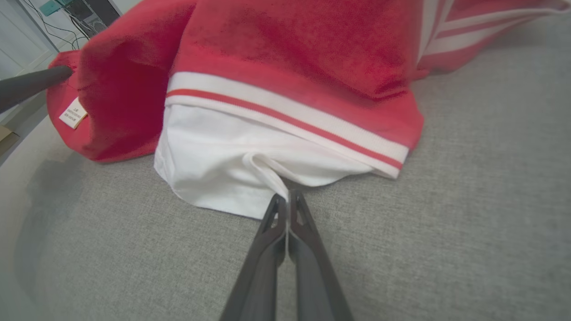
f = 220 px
Estimate the distance between the camera and pixel 165,121.

0.124m

farther from camera: pixel 102,196 or pixel 207,308?

pixel 102,196

What distance is pixel 422,167 from the camera at?

0.099m

Please compute the straight-line distance between pixel 298,82 and pixel 362,42.

0.031m

dist pixel 207,308 to pixel 411,227?

0.098m

How far off is pixel 362,42 from whoever took this picture?

0.092m

